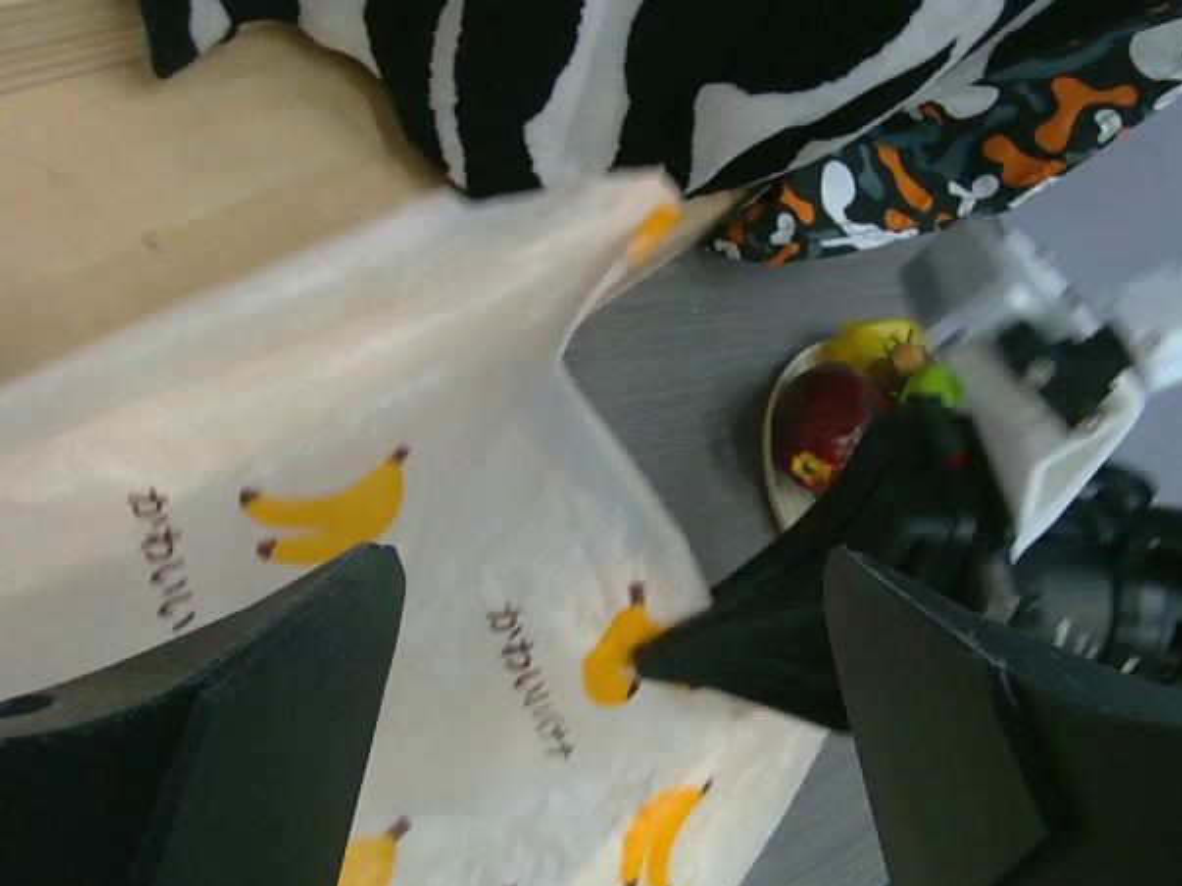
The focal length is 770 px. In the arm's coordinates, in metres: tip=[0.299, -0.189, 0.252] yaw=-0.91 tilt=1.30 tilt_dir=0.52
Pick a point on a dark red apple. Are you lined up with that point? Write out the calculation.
Dark red apple: pixel (826, 410)
Going straight down, the gripper lands at: (364, 692)
Gap right in the image ≈ 0.220 m
Gap up in the image ≈ 0.159 m
Image right, in the arm's axes = (cos(yaw), sin(yaw)) = (cos(-0.91), sin(-0.91)) = (0.614, -0.790)
Image up, in the arm's axes = (-sin(yaw), cos(yaw)) = (0.790, 0.614)
Move = gap right × image right + gap up × image up = 0.220 × (0.614, -0.790) + 0.159 × (0.790, 0.614) = (0.261, -0.076) m
New position = tip + move = (0.299, -0.189) + (0.261, -0.076) = (0.560, -0.265) m
Length of the move = √(0.261² + (-0.076)²) = 0.272 m
Lined up (within 0.02 m)? 0.272 ≥ 0.02, so no
